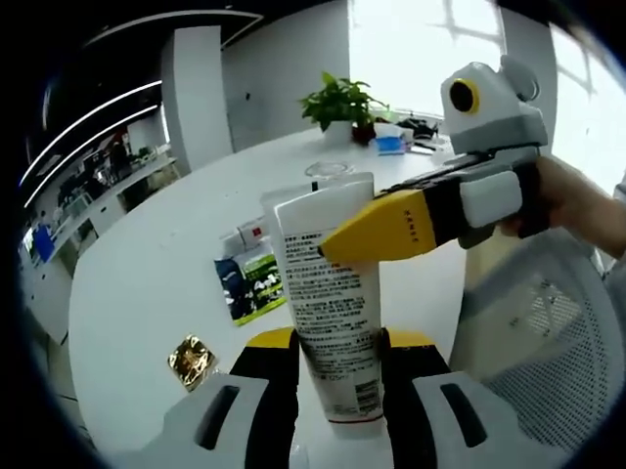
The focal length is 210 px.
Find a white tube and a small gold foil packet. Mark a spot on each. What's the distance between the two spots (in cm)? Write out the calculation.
White tube: at (328, 313), depth ≈ 9.7 cm
Small gold foil packet: at (191, 357), depth ≈ 18.4 cm
Offset in the image plane ≈ 21.0 cm
Depth offset = 18.4 - 9.7 = 8.7 cm
Distance = √(offset in the image plane² + depth offset²) = √(21.0² + 8.7²) = 22.7 cm
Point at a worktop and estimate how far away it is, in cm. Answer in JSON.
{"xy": [176, 264], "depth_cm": 32.1}
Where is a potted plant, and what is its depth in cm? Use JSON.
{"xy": [337, 103], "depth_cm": 79.8}
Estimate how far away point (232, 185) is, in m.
0.612
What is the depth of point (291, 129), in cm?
250.8
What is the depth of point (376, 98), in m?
1.864
